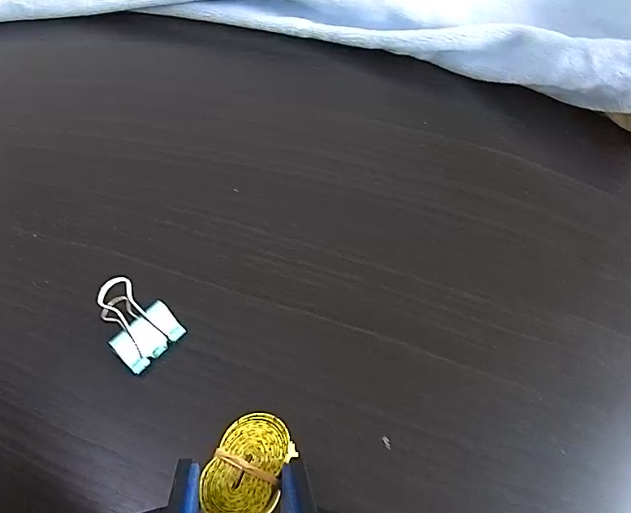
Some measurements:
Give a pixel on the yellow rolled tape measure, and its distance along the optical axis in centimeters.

(247, 480), 11 centimetres

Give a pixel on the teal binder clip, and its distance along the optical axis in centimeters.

(144, 334), 17 centimetres

